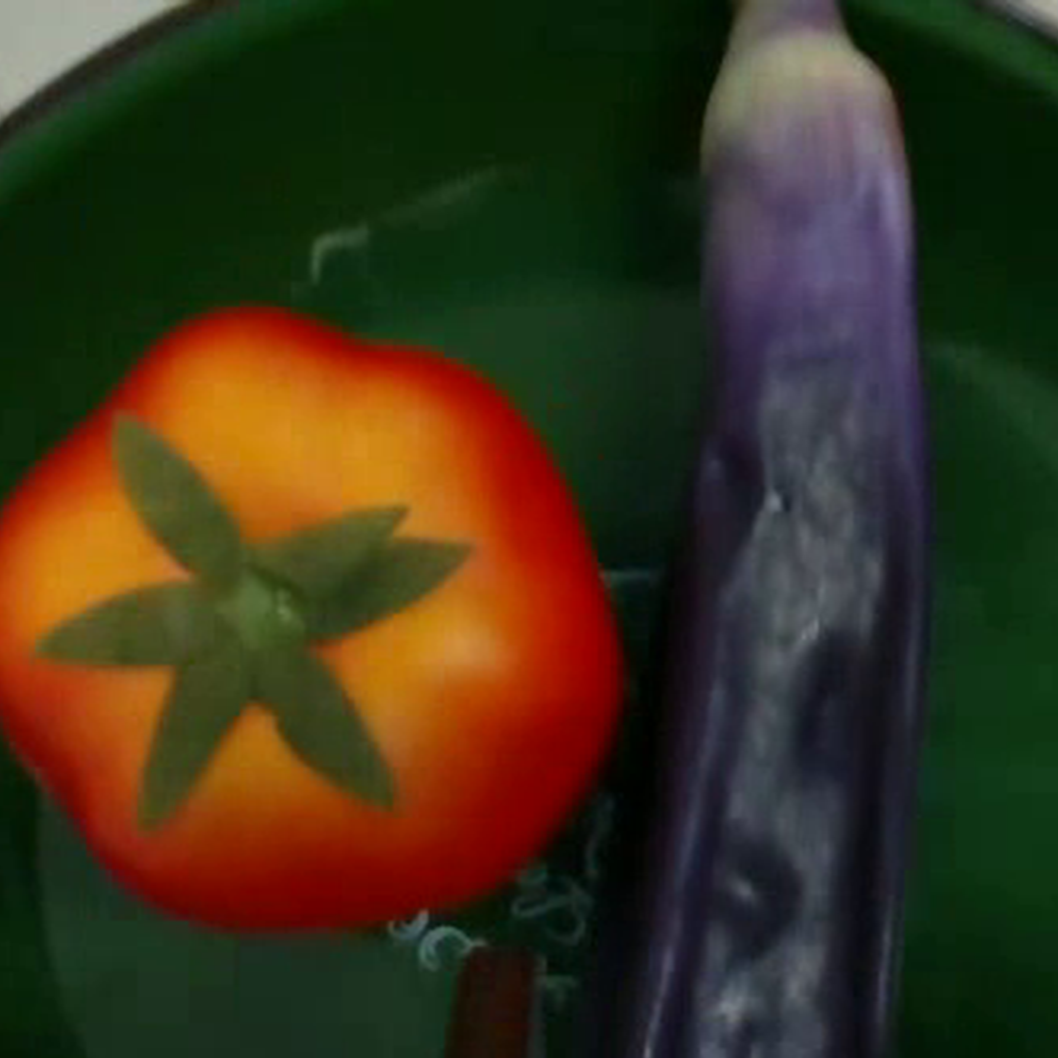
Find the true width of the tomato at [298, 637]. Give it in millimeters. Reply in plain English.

Something like 69 millimetres.

